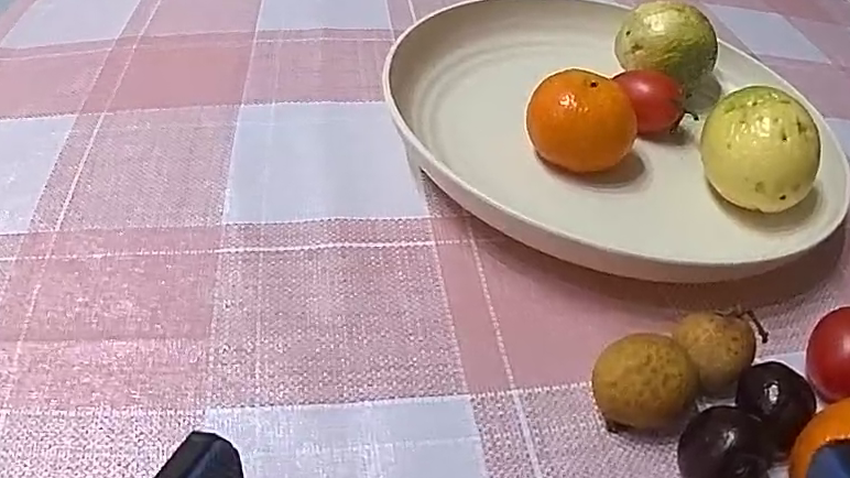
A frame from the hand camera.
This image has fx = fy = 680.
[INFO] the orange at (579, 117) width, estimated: 1.6 inches
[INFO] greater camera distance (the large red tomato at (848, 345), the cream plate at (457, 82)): the cream plate
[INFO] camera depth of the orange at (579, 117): 9.4 inches
